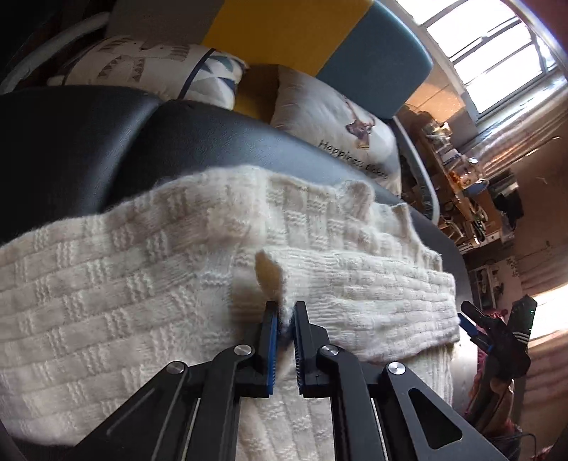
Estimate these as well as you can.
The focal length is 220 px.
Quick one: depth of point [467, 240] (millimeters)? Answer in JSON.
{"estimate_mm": 1223}
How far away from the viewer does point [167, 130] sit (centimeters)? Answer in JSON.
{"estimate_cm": 15.5}
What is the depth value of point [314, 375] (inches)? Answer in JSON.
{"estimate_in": 2.7}
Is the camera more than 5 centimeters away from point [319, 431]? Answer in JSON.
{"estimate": true}
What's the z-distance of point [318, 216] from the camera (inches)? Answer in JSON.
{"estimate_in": 7.0}
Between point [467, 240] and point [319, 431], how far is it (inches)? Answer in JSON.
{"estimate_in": 69.9}
